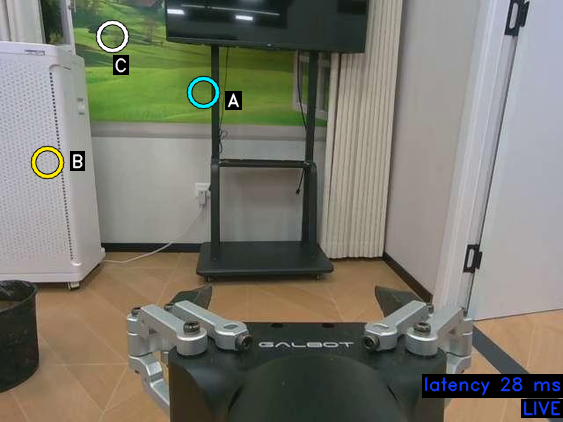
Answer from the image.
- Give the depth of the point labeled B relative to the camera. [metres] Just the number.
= 1.41
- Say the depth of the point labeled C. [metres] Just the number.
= 1.78
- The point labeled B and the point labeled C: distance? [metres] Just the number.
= 0.81
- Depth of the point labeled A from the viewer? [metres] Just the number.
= 1.89
